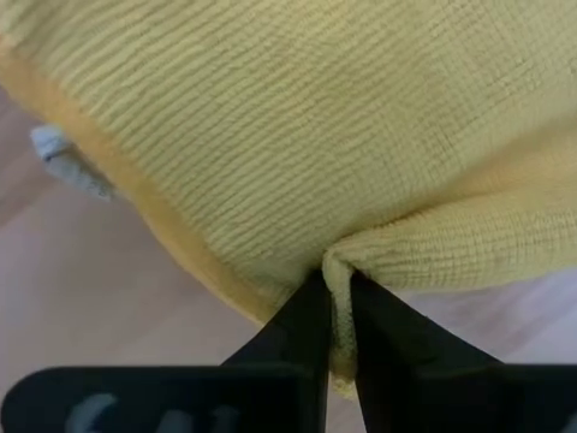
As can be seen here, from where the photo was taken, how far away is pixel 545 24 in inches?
3.81

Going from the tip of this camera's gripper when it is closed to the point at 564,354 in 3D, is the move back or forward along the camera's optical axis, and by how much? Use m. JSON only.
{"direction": "forward", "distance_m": 0.028}

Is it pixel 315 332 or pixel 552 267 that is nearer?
pixel 315 332

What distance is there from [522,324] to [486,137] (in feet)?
0.230

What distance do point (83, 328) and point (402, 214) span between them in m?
0.095

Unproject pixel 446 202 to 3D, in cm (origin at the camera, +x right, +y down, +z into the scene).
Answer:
(4.4, -0.4, 10.6)

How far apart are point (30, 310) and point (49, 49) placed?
2.78 inches

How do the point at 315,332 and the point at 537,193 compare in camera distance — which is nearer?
the point at 315,332

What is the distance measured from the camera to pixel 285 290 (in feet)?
0.341

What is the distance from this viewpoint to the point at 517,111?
0.100m

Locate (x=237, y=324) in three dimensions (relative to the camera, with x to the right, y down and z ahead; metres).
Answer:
(-0.016, 0.033, 0.120)

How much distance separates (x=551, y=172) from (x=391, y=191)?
5.1 centimetres

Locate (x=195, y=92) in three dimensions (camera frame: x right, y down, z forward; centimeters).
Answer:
(-2.0, -2.7, 8.4)

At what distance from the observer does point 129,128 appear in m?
0.084

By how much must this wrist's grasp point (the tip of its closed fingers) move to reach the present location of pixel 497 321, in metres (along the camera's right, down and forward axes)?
(0.057, 0.015, 0.018)

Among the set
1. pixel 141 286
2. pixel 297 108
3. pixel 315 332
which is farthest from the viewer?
pixel 141 286

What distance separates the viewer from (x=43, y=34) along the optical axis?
0.256 ft

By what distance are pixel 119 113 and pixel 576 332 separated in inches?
6.33

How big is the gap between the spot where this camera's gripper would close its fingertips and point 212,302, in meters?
0.037

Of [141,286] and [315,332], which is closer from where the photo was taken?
[315,332]

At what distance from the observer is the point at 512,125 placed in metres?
0.101

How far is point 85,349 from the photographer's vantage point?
0.374ft

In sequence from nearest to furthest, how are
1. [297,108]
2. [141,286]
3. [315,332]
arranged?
[315,332] → [297,108] → [141,286]

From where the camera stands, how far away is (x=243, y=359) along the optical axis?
0.198ft

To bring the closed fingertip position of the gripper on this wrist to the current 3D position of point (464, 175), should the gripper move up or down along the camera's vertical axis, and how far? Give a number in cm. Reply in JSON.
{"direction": "up", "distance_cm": 3.1}

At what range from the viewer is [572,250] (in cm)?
10.3

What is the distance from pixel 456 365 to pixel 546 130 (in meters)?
0.082
